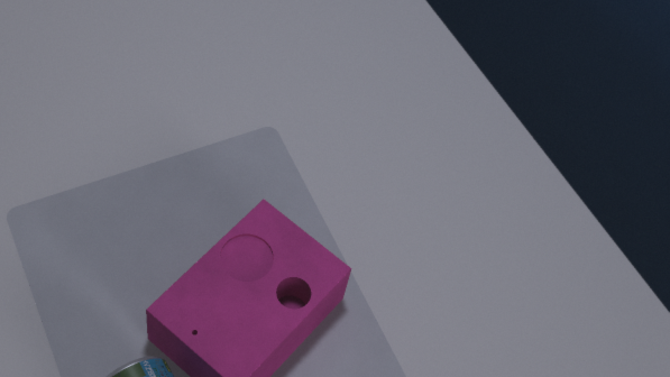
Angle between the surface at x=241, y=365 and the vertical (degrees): 90°
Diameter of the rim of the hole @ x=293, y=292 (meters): 0.030 m
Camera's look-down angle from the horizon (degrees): 58°
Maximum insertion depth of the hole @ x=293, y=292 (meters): 0.036 m
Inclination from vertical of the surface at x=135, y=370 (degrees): 84°
